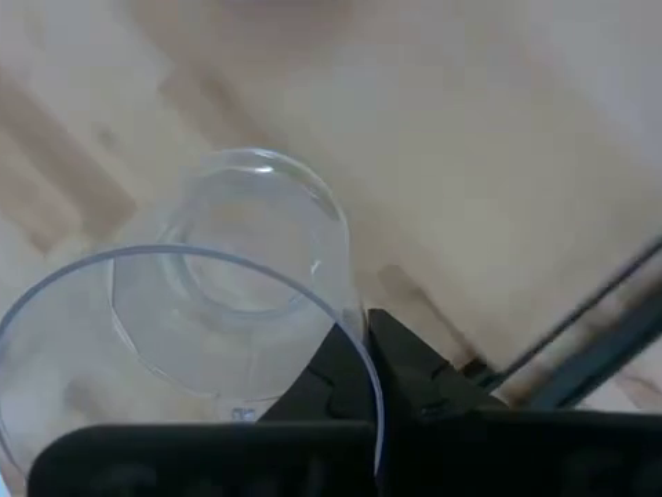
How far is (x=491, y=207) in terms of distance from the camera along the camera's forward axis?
0.348m

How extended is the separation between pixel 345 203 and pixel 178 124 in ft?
0.453

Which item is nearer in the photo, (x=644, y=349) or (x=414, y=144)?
(x=414, y=144)

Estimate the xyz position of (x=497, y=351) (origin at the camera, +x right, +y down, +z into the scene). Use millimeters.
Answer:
(134, 83, 366)

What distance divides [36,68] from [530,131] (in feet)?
1.211

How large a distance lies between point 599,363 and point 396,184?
0.700 ft

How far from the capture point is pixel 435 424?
5.9cm

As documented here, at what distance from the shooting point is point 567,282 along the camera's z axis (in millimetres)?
359

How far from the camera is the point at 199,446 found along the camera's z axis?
34 millimetres

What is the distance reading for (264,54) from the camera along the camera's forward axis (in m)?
0.323

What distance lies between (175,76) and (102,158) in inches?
3.25

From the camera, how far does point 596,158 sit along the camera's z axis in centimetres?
34.5

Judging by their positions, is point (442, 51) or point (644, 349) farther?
point (644, 349)

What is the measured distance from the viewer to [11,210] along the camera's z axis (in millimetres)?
332

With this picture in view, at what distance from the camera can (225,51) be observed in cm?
32.2

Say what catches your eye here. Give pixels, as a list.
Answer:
- clear cup (200,318)

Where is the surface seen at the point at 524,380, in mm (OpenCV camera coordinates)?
(155, 106, 363)
